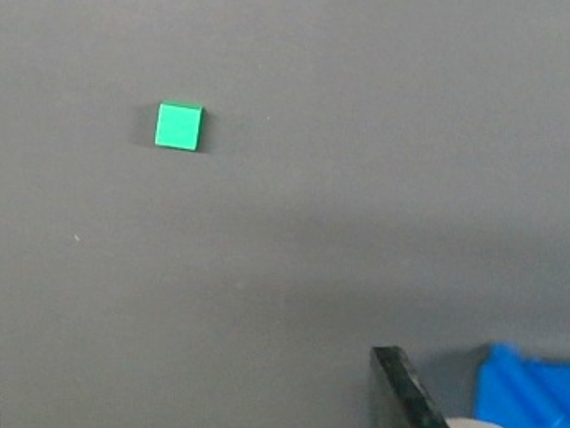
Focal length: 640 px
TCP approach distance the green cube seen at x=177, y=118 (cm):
39.0
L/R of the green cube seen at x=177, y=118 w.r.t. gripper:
left
